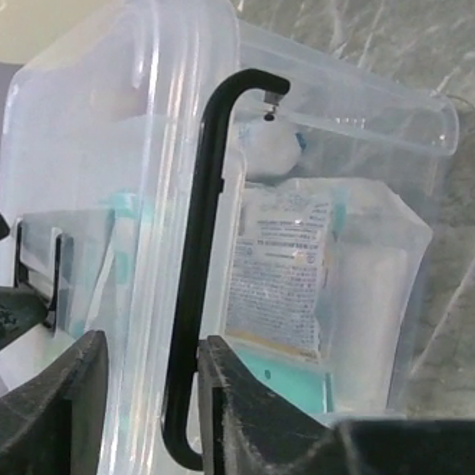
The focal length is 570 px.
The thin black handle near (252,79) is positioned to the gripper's right.
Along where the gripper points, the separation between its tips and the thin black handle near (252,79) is 2 inches.
